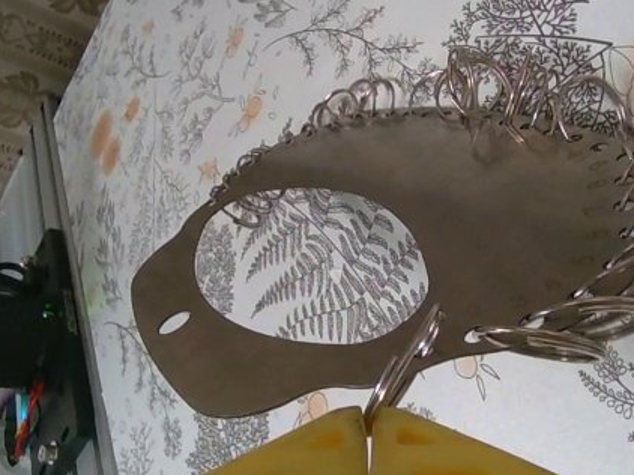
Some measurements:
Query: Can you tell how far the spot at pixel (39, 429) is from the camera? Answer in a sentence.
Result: From the viewpoint of this photo, the spot at pixel (39, 429) is 16 inches away.
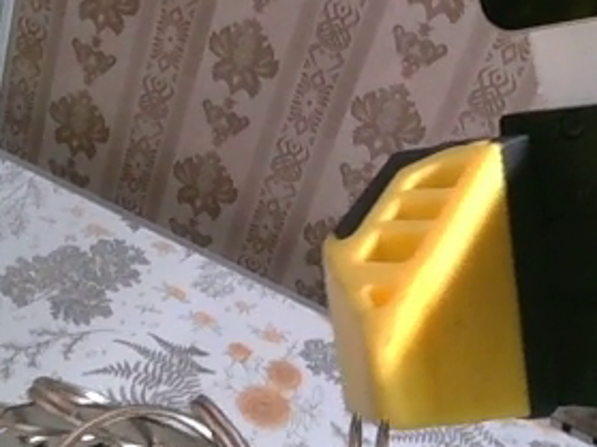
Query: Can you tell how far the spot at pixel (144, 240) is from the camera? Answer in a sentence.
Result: From the viewpoint of this photo, the spot at pixel (144, 240) is 29 inches away.
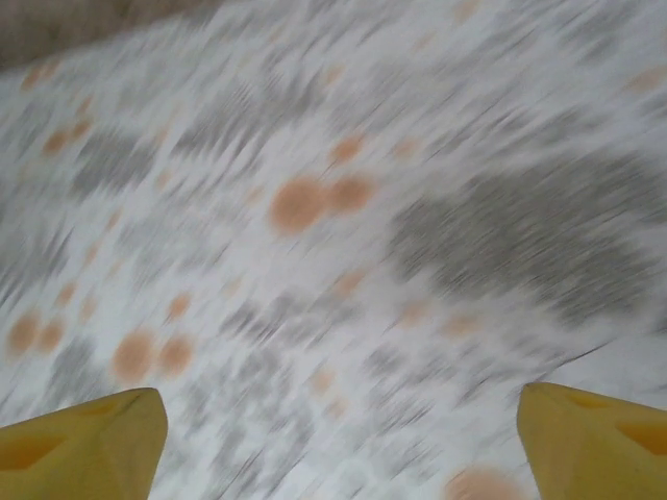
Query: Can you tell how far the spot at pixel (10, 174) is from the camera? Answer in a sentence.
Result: From the viewpoint of this photo, the spot at pixel (10, 174) is 20 inches away.
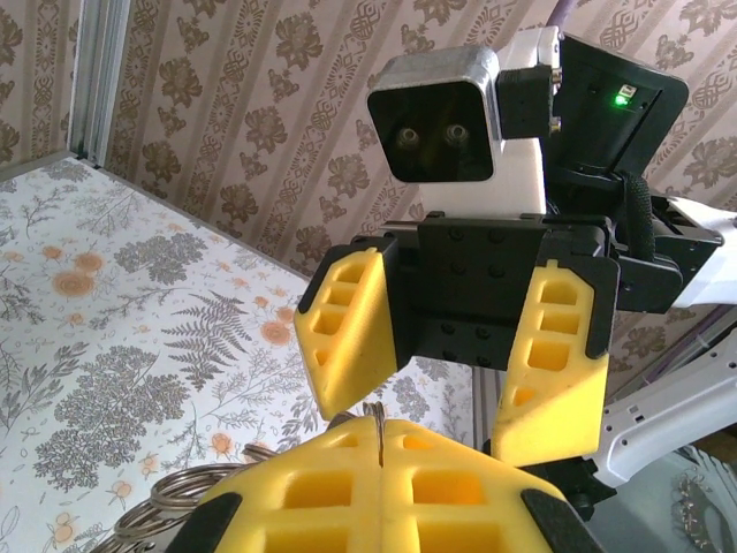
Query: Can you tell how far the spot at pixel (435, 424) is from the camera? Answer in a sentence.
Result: From the viewpoint of this photo, the spot at pixel (435, 424) is 24 inches away.
